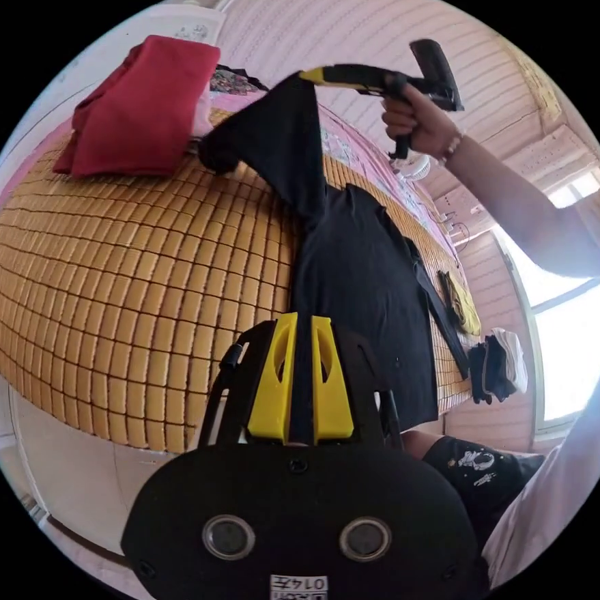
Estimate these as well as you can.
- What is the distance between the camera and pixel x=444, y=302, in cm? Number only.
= 64.1
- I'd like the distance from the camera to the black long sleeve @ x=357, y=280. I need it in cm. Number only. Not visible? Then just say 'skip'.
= 38.2
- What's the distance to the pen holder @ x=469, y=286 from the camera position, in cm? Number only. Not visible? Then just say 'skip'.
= skip
